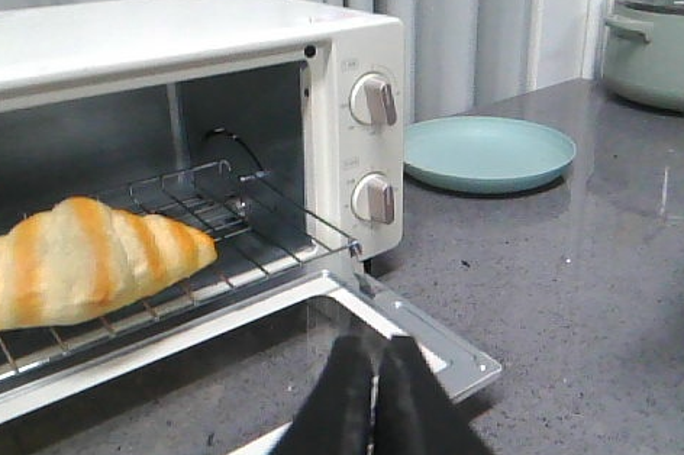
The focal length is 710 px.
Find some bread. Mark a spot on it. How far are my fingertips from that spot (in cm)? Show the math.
Where the fingertips would meet: pixel (373, 387), depth ~ 11.6 cm
Bread: pixel (77, 260), depth ~ 34.8 cm
Forward = object depth - fingertip depth = 34.8 - 11.6 = 23.2 cm
Right of the fingertips ~ -14.4 cm
Down from the fingertips ~ 0.4 cm
Total distance = sqrt(forward**2 + right**2 + down**2) = sqrt(23.2**2 + (-14.4)**2 + 0.4**2) = 27.3 cm
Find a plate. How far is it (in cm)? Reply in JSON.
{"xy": [457, 154], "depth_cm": 75.8}
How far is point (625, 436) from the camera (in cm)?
38.6
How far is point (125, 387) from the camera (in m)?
0.443
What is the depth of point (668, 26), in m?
0.837
